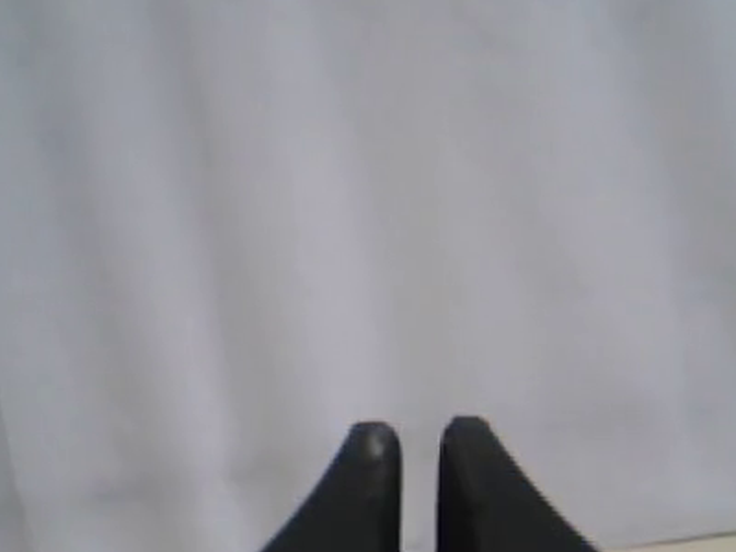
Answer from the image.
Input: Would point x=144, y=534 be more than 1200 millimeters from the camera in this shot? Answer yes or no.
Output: no
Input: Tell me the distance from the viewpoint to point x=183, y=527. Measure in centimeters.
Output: ~60.8 centimeters
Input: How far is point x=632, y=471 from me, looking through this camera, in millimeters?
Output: ~607 millimeters
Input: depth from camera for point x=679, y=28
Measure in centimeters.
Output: ~53.8 centimeters
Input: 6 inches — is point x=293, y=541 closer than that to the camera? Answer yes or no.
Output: yes
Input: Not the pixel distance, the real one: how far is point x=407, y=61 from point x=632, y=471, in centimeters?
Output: ~30.9 centimeters
